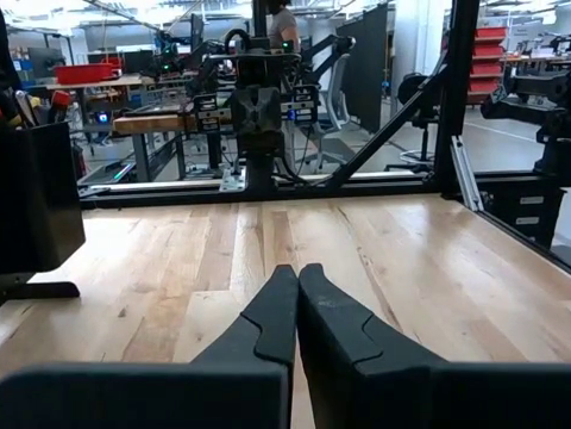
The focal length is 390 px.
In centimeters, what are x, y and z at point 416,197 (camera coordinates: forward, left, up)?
(76.0, -25.2, 3.3)

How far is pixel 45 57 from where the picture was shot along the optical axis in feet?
14.819

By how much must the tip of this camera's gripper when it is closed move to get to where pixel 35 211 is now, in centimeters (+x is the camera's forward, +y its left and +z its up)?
(21.7, 22.6, 2.3)

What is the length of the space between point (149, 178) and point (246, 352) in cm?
224.2

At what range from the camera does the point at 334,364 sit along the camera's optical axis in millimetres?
68

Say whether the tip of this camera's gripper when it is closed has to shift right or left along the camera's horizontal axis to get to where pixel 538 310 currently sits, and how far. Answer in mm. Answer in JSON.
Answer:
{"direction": "right", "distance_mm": 257}

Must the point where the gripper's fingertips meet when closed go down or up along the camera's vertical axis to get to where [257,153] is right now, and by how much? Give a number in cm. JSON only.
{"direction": "up", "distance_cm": 13.7}

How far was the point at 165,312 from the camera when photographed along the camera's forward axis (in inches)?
16.24

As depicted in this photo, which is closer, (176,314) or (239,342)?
(239,342)

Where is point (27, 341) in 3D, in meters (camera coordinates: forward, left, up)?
(0.367, 0.258, -0.127)

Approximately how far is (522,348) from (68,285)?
1.576ft

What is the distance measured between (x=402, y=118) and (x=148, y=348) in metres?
0.593

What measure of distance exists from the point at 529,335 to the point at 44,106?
50.8cm

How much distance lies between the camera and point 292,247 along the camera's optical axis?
562 mm

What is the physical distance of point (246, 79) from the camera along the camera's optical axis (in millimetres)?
591

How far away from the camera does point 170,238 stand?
1.961ft

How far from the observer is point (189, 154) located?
3636 mm

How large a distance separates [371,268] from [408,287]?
58mm

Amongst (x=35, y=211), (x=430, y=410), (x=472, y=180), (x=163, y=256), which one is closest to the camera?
(x=430, y=410)

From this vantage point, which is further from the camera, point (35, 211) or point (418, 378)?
point (35, 211)

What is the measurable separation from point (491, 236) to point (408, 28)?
5405mm

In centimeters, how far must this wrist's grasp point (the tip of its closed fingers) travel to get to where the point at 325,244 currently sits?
46.2

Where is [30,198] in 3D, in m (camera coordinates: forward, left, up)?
(0.321, 0.223, 0.014)

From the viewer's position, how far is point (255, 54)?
0.587 metres

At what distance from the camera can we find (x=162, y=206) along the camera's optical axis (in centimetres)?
75.1

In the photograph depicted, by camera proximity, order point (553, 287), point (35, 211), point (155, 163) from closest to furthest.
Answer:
point (35, 211) → point (553, 287) → point (155, 163)

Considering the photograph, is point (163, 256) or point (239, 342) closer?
point (239, 342)
